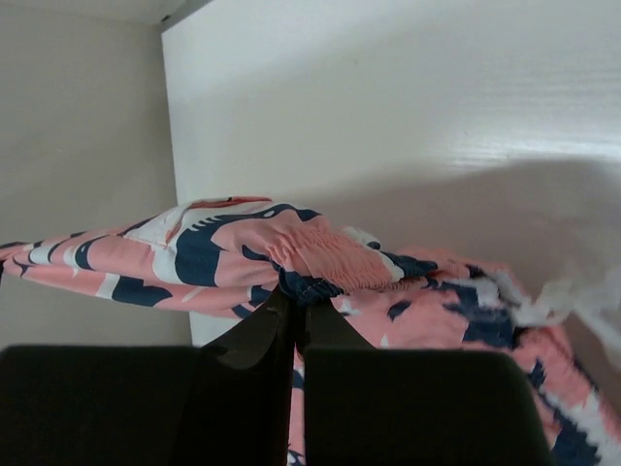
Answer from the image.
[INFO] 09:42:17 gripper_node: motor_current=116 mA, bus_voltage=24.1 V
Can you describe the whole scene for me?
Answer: A dark two-fingered gripper holds a bunched piece of pink cloth with navy and white patterns. The cloth stretches off to the left and also lies across a smooth white surface on the right. Soft light reflects off the surface, and a plain greyish area is visible on the left.
What's the distance between the spot seen at (320,248) and the point at (252,270)? Give it in cm.
Answer: 3.1 cm
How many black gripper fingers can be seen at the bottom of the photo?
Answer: Two gripper fingers
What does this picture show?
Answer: A black gripper is pinching a piece of pink, navy and white patterned fabric above a pale surface.
How far back from the lens is the spot seen at (320,248)? Give it in cm.
Answer: 13.2 cm
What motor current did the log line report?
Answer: The log line reported a motor current of 116 mA.
